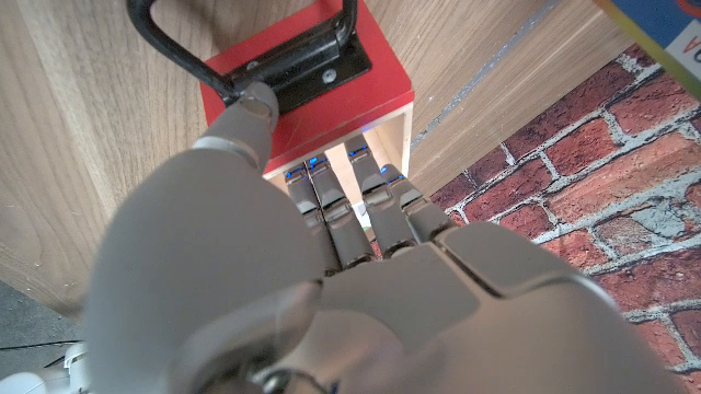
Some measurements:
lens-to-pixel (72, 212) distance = 0.231 m
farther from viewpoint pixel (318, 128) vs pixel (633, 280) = Pixel (633, 280)
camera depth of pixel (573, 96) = 0.429 m
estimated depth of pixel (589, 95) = 0.411 m
